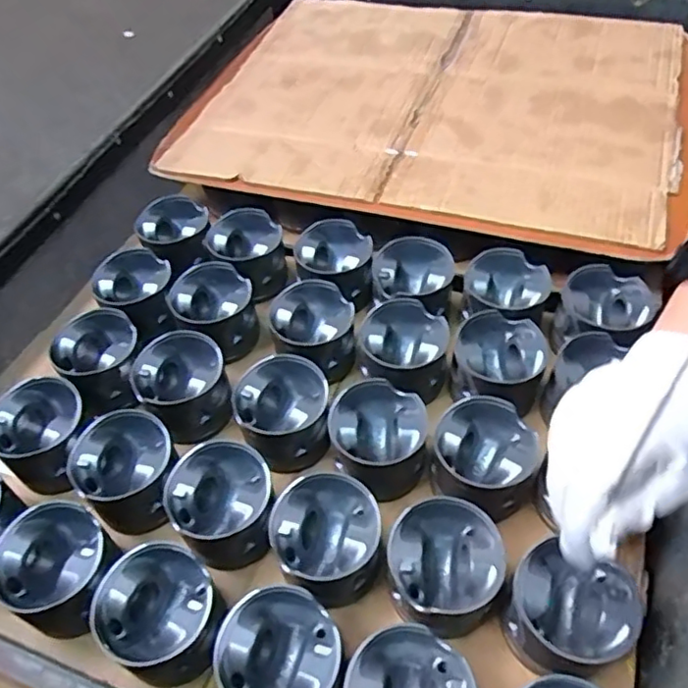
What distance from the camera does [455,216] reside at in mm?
693

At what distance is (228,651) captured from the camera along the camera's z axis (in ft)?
1.449

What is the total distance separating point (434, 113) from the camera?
2.693 feet

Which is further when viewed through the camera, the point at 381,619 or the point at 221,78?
the point at 221,78

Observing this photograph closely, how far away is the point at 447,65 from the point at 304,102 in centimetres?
21.9

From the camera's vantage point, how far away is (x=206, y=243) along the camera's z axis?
721mm

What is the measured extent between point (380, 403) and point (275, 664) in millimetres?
239

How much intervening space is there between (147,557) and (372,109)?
2.072 feet

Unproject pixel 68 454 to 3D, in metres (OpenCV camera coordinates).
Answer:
(-0.252, 0.101, 0.561)

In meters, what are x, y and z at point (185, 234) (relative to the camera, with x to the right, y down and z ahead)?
(-0.192, -0.133, 0.741)

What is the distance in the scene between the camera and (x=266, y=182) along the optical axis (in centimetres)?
76.3

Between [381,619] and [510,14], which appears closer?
[381,619]

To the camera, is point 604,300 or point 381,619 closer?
point 381,619

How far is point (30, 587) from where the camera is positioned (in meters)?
0.502

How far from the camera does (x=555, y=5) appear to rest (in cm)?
97.1

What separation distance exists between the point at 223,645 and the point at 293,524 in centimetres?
10.0

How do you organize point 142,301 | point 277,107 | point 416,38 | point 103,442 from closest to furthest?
point 103,442, point 142,301, point 277,107, point 416,38

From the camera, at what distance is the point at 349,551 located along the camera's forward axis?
0.486m

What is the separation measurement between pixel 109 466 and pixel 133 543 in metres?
0.074

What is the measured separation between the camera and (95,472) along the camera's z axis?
1.793 feet

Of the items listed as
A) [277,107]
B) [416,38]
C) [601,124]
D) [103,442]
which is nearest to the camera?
[103,442]

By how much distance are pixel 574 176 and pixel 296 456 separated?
454 millimetres

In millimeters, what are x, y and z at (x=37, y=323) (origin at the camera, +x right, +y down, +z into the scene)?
(-760, -52, 1517)
